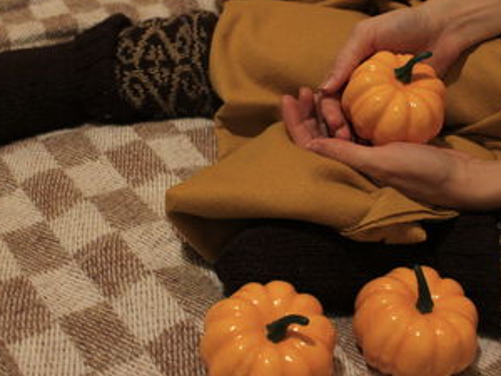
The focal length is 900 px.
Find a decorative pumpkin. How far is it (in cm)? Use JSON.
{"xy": [268, 335], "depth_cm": 62.6}
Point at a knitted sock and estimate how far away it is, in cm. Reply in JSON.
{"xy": [481, 259], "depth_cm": 70.5}
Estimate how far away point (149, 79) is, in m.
0.848
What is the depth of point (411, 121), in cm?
73.3
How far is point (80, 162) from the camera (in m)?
0.825
